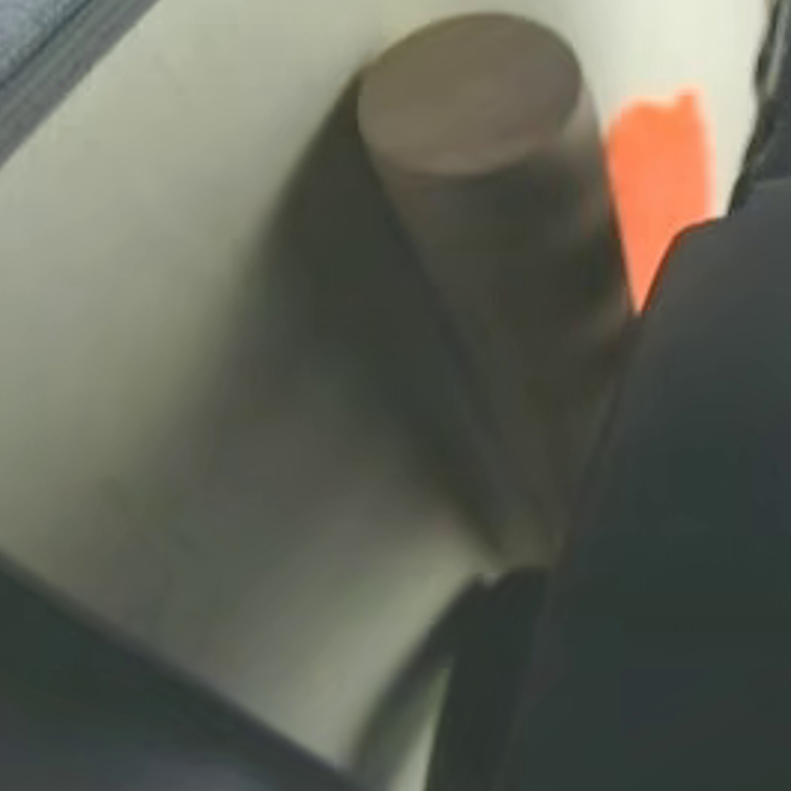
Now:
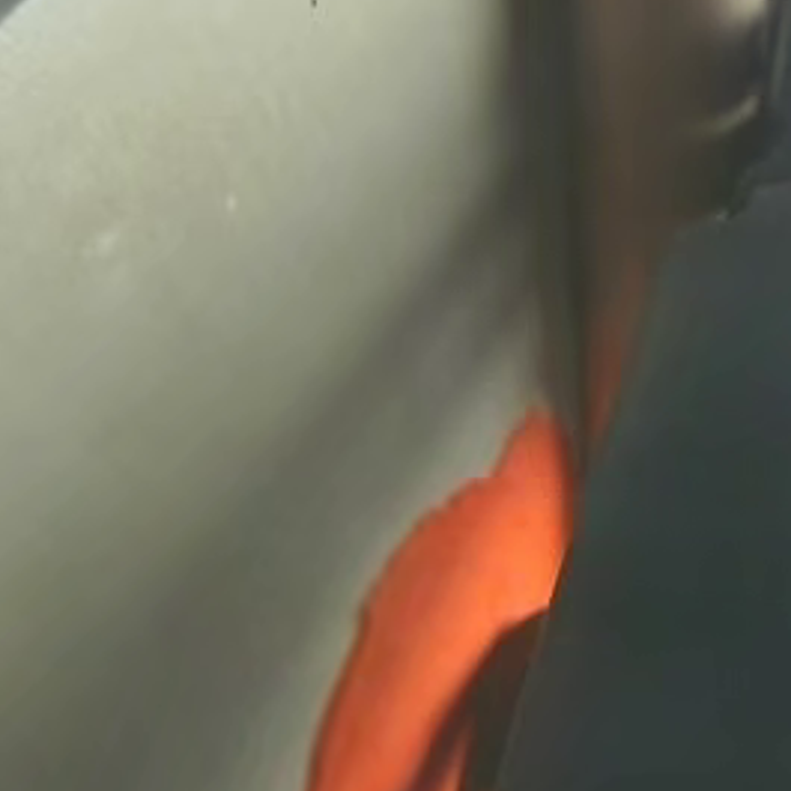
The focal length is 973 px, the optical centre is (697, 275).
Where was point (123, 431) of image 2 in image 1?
out of view
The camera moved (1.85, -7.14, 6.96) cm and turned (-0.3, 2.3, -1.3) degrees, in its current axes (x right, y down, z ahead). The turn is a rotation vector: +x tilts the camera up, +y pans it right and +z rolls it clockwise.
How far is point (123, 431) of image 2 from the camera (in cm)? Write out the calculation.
Match in image 1: out of view, so can't triangulate
Estimated depth ~ 7.4 cm
